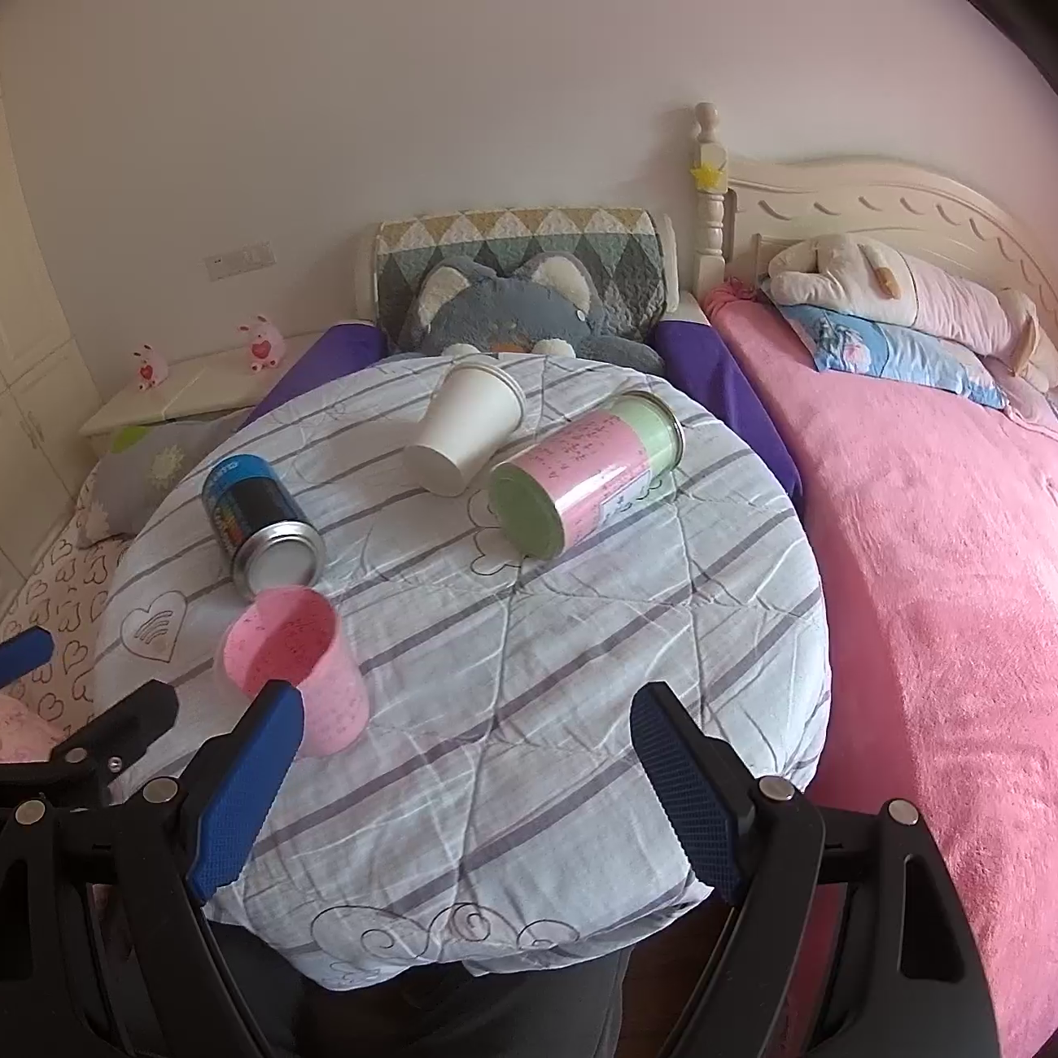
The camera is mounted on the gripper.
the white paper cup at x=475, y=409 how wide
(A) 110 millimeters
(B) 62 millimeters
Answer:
B
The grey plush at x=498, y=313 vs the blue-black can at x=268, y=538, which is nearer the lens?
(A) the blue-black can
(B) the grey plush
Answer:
A
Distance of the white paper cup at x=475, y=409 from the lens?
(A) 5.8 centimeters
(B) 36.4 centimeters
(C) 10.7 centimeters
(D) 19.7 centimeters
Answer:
B
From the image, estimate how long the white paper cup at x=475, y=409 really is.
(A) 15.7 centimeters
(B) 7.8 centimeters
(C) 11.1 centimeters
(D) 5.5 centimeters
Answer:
C
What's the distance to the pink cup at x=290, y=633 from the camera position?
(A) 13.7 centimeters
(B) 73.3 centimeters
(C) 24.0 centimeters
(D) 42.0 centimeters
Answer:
C
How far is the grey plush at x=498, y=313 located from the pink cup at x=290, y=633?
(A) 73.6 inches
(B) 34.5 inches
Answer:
B
